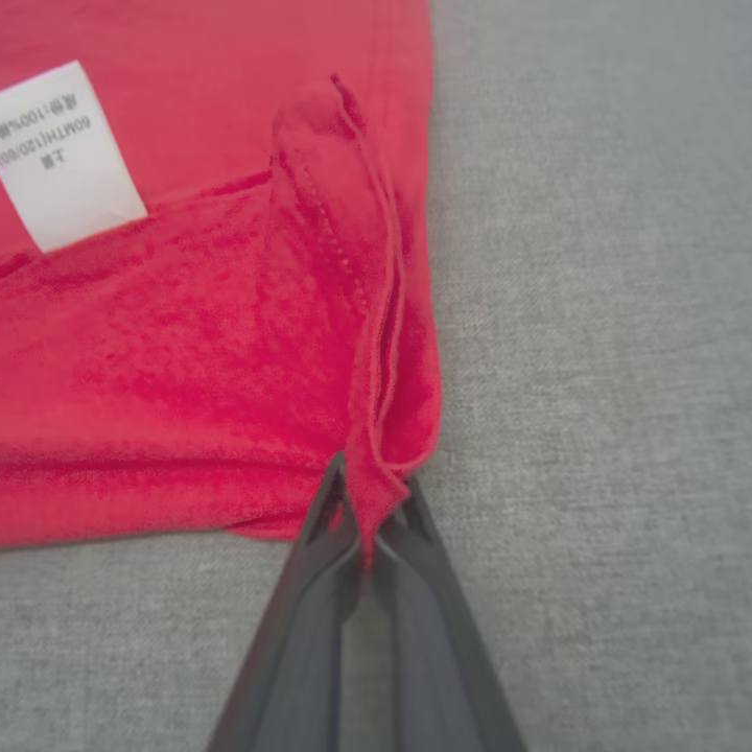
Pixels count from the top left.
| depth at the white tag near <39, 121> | 0.101 metres |
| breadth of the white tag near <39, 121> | 0.024 metres |
